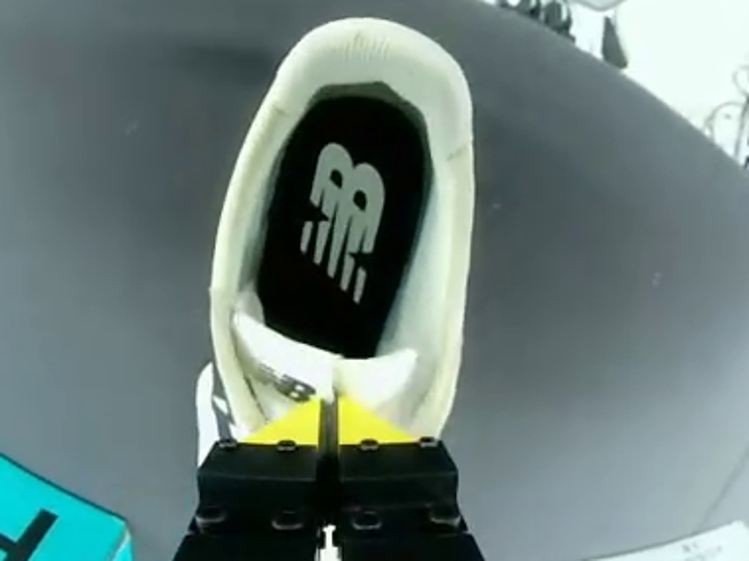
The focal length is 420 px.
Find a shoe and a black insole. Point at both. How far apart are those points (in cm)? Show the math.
Shoe: pixel (334, 222), depth ≈ 16.5 cm
Black insole: pixel (352, 180), depth ≈ 16.3 cm
Gap across the image ≈ 1.8 cm
Depth gap = 16.5 - 16.3 = 0.2 cm
Straight-line distance = √(gap across the image² + depth gap²) = √(1.8² + 0.2²) = 1.8 cm
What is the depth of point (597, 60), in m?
0.196
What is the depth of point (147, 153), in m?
0.200
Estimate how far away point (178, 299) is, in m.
0.211
